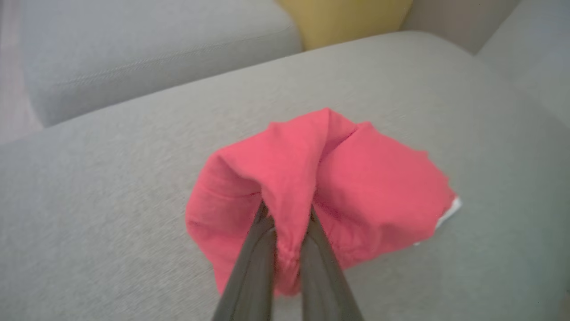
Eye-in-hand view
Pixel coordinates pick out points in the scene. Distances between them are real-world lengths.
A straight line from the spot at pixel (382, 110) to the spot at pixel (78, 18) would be 56.0 cm long.
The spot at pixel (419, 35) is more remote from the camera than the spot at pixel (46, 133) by 27.5 cm.
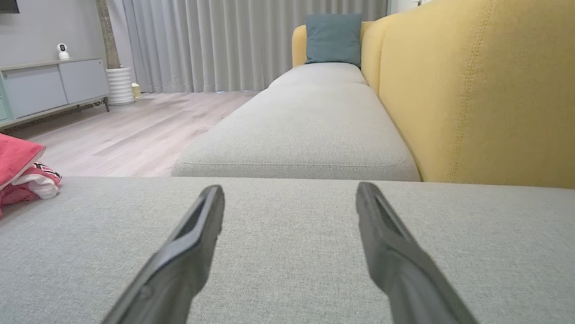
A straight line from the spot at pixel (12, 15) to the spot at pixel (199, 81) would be 187.2 cm long.
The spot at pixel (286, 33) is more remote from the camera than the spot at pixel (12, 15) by 124.5 cm.
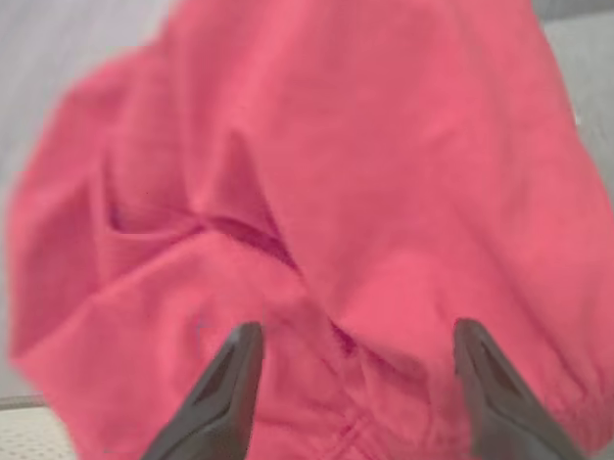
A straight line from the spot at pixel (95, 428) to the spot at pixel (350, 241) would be 8.6 cm long.
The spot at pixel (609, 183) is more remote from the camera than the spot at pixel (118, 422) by 3.3 cm.
